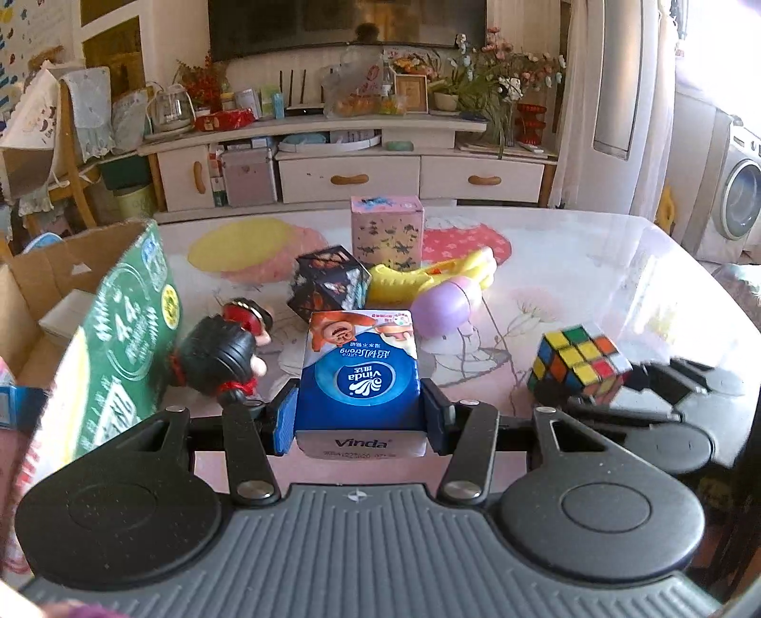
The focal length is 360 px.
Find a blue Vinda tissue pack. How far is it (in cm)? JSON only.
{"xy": [359, 376], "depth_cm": 13.4}
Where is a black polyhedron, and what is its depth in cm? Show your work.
Pixel: (328, 283)
Edges: (291, 291), (369, 271)
Span in pixels = √((369 − 291)² + (291 − 271)²) = 81 px
Actual span ≈ 6.2 cm
Distance from the camera = focal length × actual span / span in pixels = 360 × 6.2 / 81 = 27.6 cm
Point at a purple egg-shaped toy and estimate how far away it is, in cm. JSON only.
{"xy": [445, 307], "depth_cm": 26.7}
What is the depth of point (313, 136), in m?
1.26
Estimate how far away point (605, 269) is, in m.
0.36
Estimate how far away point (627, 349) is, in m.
0.25
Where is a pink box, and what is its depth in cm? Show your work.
Pixel: (386, 233)
Edges: (351, 232), (423, 232)
Span in pixels = 423 − 351 = 72 px
Actual span ≈ 6.9 cm
Distance from the camera = focal length × actual span / span in pixels = 360 × 6.9 / 72 = 34.5 cm
